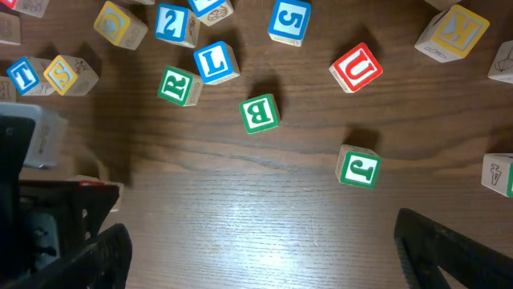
Compared with the jaws, the wooden block at (118, 25) is off to the left.
I can touch the pale pineapple block at (70, 75) with my fingertips by moving 7.3 in left, 1.0 in up and 7.4 in forward.
In the tool frame, the wooden block at (118, 25)'s up/down displacement from the approach line is 2.8 in up.
